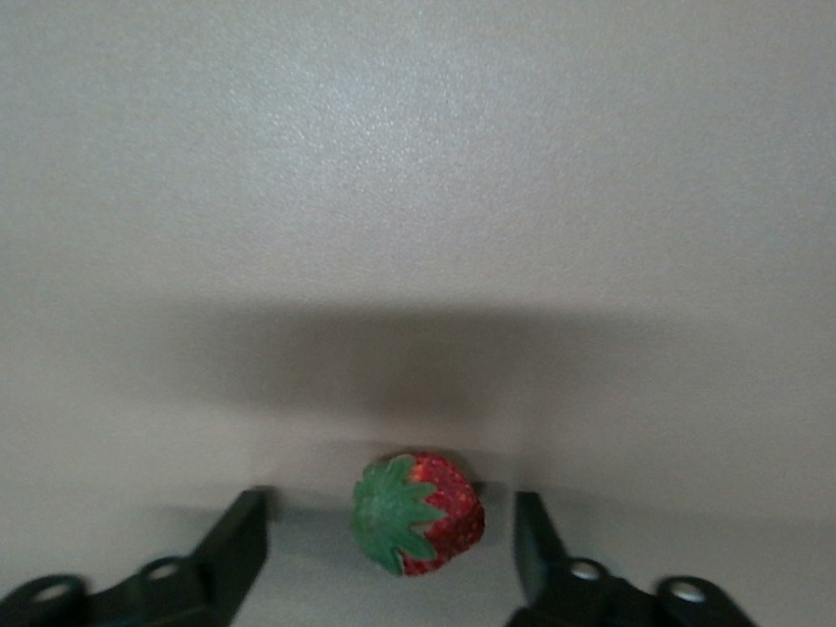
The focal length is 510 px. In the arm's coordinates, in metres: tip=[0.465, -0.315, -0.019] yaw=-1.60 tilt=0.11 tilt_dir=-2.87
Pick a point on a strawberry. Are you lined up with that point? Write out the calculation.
Strawberry: at (418, 514)
Going straight down, the gripper lands at: (390, 510)
Offset right in the picture ~ 0.009 m
Offset up in the picture ~ 0.018 m
Picture right, in the arm's axes = (cos(yaw), sin(yaw)) = (cos(-1.60), sin(-1.60)) = (-0.029, -1.000)
Picture up, in the arm's axes = (-sin(yaw), cos(yaw)) = (1.000, -0.029)
Move = offset right * picture right + offset up * picture up = 0.009 * (-0.029, -1.000) + 0.018 * (1.000, -0.029) = (0.018, -0.010) m
New position = tip + move = (0.465, -0.315) + (0.018, -0.010) = (0.483, -0.325) m
Distance to move = sqrt(0.018**2 + (-0.010)**2) = 0.021 m
Lined up (within 0.02 m)? 0.021 >= 0.02, so no
